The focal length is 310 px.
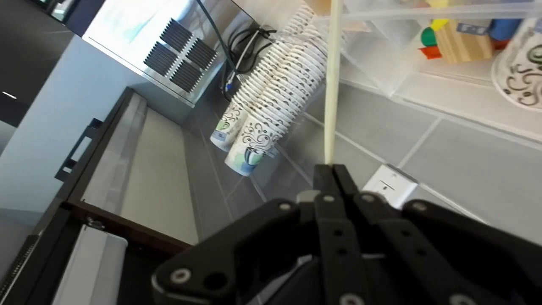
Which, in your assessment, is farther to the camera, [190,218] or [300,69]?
[190,218]

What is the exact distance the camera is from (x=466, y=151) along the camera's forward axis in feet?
1.27

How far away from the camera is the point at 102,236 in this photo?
25.73 inches

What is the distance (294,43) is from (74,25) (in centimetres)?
90.7

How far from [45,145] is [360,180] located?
176.9cm

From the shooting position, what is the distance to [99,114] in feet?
5.38

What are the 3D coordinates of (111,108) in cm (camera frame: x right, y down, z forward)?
(-77.8, -21.8, 149.8)

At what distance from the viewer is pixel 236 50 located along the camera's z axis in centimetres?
136.3

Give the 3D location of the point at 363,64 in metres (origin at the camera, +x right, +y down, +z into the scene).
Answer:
(0.155, -0.155, 0.538)

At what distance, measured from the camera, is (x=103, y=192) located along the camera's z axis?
0.78m

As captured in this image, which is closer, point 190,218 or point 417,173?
point 417,173

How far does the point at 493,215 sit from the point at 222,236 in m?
0.34

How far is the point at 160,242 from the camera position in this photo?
697 millimetres

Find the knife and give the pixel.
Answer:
[332, 80]

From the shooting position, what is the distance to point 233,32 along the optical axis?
1366 mm

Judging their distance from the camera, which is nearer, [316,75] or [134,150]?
[316,75]

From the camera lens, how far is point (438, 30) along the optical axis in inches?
15.10

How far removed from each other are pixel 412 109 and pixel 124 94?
1.49 metres
